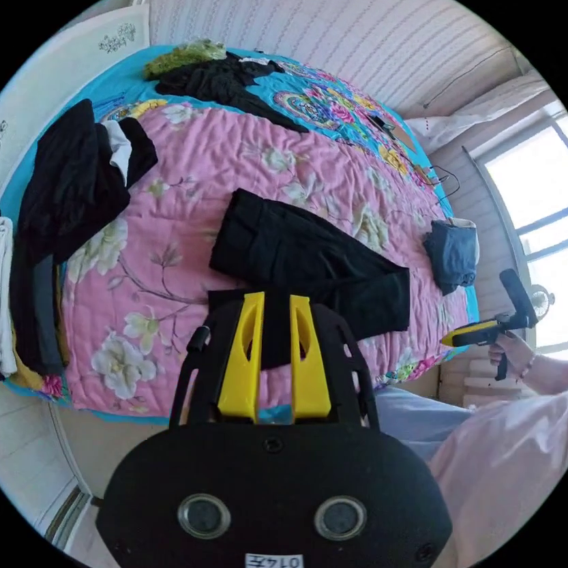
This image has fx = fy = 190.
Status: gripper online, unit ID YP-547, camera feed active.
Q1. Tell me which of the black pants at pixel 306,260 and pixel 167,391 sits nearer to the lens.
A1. pixel 167,391

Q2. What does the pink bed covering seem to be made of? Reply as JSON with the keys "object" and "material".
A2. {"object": "pink bed covering", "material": "fabric"}

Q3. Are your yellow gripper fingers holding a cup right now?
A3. No, there is no cup between the yellow fingers.

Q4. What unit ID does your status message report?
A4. The status message reports unit ID YP-547.

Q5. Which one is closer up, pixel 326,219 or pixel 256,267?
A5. pixel 256,267

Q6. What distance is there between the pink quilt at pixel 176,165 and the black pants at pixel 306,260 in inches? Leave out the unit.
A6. 17.7

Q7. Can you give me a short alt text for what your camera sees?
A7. A gripper with yellow fingers faces a bed with a floral quilt and several piles of clothing, beside a bright window.

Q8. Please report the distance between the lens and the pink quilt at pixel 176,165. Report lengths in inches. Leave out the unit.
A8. 16.7

